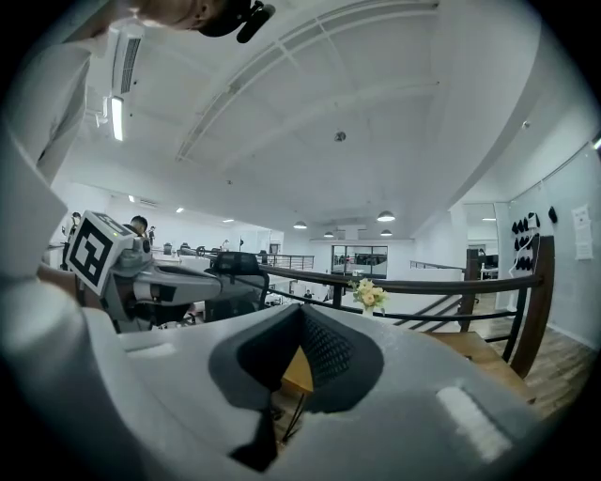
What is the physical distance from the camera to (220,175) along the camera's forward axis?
3642 millimetres

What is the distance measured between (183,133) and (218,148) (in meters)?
0.88

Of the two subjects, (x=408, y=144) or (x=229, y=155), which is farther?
(x=229, y=155)

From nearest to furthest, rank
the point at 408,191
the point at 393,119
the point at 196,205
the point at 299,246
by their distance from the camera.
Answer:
the point at 393,119 → the point at 408,191 → the point at 196,205 → the point at 299,246

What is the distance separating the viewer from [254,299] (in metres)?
1.03

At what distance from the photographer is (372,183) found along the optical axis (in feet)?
11.80

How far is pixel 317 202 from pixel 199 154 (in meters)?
3.95

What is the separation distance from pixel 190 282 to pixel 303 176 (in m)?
3.98

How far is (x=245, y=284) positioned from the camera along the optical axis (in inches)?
41.03

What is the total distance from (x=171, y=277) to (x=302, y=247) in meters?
6.62

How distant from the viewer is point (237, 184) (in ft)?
13.07

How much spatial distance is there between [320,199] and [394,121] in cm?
319.0

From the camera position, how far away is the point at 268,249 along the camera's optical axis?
6098 mm

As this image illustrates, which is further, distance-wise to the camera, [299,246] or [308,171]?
[299,246]

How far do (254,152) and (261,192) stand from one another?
5.158 feet

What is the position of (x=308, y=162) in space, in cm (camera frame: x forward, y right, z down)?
(320.2, 18.7, -181.8)

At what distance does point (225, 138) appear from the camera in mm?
2532

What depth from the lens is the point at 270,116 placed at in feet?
6.93

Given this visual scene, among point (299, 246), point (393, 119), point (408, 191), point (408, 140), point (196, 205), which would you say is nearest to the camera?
point (393, 119)

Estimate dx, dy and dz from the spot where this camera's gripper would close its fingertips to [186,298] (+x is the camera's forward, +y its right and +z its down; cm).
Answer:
(2.5, -12.6, 1.8)

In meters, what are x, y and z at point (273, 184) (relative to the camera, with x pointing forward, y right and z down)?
(4.161, -0.828, -1.609)

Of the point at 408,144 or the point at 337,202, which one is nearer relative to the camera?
the point at 408,144

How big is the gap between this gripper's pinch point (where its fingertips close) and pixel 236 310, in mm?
1085

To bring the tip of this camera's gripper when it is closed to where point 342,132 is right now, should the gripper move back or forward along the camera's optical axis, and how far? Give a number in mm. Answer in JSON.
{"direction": "forward", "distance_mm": 1629}

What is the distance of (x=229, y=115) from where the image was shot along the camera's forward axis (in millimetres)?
1992

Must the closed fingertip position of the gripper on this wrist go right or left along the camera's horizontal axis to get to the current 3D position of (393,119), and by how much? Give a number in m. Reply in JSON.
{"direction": "right", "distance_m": 1.660}

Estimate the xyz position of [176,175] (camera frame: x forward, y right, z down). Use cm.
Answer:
(307.9, -354.8, -176.3)
